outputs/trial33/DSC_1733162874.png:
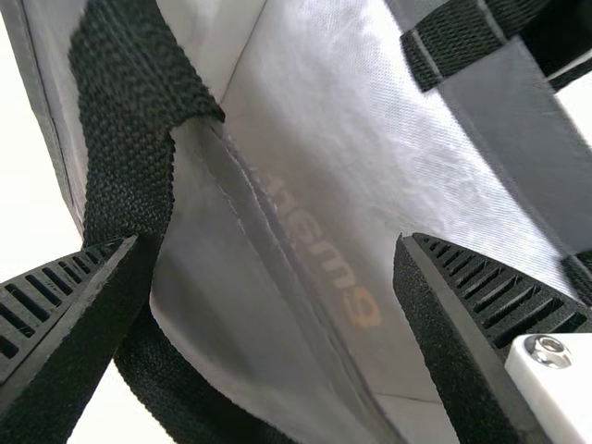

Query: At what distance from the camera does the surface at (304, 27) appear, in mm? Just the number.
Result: 206
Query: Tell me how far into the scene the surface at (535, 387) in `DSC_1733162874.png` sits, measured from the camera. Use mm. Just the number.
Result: 56
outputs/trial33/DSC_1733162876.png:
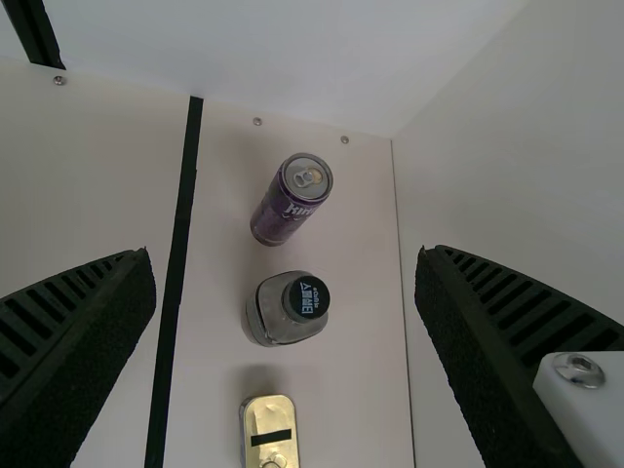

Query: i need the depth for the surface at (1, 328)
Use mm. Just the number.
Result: 75
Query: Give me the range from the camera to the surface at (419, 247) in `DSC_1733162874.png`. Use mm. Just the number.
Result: 104
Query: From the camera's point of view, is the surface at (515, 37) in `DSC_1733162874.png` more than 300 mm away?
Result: Nope.
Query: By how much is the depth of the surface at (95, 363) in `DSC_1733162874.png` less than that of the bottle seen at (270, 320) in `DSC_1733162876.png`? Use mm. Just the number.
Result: 267
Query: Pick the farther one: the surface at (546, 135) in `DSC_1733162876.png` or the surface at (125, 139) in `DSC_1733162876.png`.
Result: surface at (125, 139) in `DSC_1733162876.png`
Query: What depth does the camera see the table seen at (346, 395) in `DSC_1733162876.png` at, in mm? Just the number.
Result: 479
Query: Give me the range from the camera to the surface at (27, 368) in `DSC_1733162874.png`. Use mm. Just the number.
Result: 64
